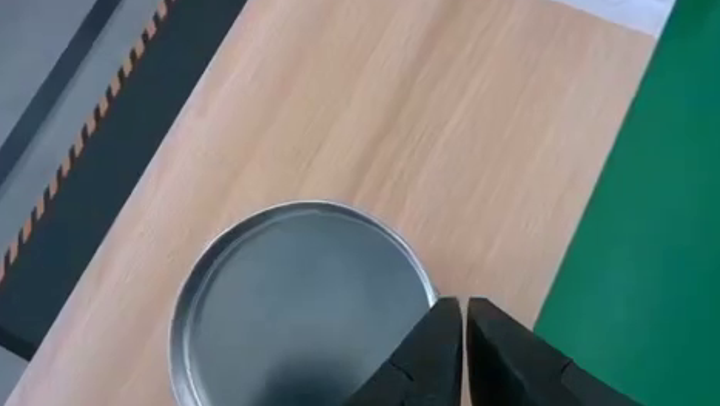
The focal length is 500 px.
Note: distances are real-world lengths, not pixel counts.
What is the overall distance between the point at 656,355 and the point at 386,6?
282 mm

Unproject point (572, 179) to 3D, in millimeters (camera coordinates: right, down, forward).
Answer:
(95, -10, 214)

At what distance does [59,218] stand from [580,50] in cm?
146.7

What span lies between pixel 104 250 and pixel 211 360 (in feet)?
0.421

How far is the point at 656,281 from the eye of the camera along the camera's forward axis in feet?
1.073

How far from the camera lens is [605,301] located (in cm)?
33.0

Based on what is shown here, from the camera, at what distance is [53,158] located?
1.444 meters

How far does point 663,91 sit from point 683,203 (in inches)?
3.51

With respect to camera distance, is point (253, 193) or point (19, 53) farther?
point (19, 53)

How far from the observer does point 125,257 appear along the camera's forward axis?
24.3cm

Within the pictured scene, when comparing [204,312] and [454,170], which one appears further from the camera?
[454,170]

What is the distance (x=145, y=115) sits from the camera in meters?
1.426

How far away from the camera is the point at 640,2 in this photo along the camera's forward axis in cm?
23.0

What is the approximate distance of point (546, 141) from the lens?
22.1 centimetres

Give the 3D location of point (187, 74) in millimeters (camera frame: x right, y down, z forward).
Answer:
(-461, -344, 1434)

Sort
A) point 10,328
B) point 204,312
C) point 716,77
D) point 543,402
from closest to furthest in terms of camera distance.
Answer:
point 543,402, point 204,312, point 716,77, point 10,328

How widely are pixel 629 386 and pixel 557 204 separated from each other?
0.608 ft

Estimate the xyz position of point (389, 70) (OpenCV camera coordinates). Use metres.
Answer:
(0.015, -0.064, 0.245)

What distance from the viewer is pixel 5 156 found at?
4.827ft

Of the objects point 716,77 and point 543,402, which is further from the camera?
point 716,77

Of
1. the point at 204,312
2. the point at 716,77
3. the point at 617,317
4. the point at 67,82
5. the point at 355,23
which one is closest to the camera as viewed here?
the point at 204,312

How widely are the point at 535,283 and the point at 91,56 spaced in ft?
5.234

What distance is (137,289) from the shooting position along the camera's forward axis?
0.780 feet
